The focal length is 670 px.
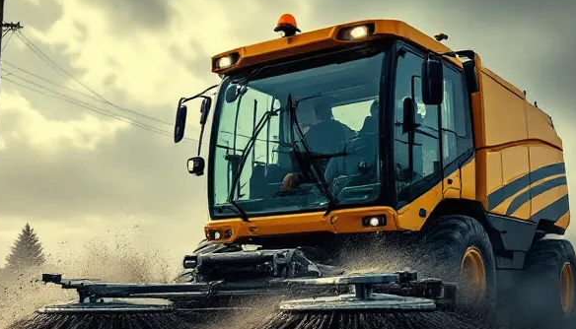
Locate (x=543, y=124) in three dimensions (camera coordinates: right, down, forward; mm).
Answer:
(3885, -613, 9784)

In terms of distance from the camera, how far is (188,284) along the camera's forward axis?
6211 millimetres

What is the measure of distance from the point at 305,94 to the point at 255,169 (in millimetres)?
944

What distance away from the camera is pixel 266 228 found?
665 cm

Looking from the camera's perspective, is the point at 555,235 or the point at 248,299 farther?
the point at 555,235

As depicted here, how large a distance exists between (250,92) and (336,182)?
1.49 meters

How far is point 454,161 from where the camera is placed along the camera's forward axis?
6.98 m

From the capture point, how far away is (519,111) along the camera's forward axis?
8729 mm

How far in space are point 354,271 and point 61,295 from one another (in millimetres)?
3177

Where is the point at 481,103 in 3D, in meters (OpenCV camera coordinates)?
(2.24, -0.70, 7.54)

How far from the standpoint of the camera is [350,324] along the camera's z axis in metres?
4.55

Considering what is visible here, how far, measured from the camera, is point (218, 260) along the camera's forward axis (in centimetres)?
621

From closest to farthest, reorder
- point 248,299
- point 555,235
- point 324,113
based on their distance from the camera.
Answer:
1. point 248,299
2. point 324,113
3. point 555,235

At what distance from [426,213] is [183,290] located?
237 centimetres

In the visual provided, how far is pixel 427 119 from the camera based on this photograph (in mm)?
6698

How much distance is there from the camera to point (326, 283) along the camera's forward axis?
4.96 meters

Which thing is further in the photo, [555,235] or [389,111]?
[555,235]

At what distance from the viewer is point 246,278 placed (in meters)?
6.12

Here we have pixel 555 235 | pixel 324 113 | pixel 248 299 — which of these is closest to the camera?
pixel 248 299

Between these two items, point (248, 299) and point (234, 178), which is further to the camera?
point (234, 178)

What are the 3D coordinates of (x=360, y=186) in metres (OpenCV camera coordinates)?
(0.70, 0.21, 6.30)

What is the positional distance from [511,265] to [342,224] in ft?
10.1

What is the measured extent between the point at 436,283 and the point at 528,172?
424 centimetres
